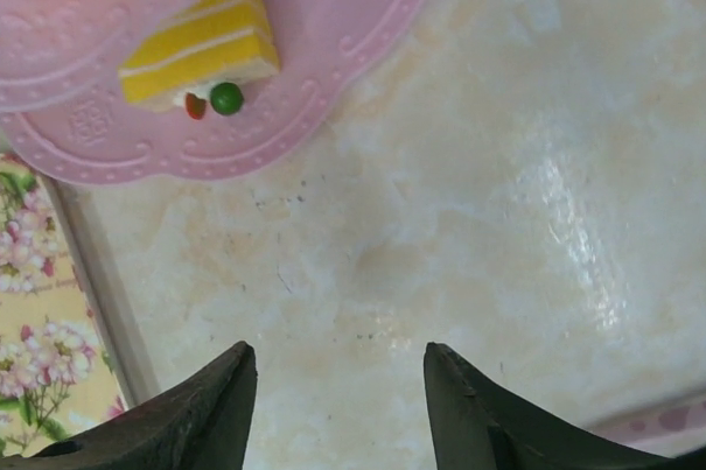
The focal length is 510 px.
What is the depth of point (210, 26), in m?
0.202
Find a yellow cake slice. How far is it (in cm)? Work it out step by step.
Location: (200, 54)
Edges: (120, 77), (270, 26)
Apparent size = sqrt((270 - 120)^2 + (77 - 26)^2) = 158 px
True size ≈ 6.7 cm
Distance from the camera = focal length * true size / apparent size = 510 * 6.7 / 158 = 21.6 cm
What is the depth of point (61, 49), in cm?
13.5
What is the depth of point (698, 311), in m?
0.229
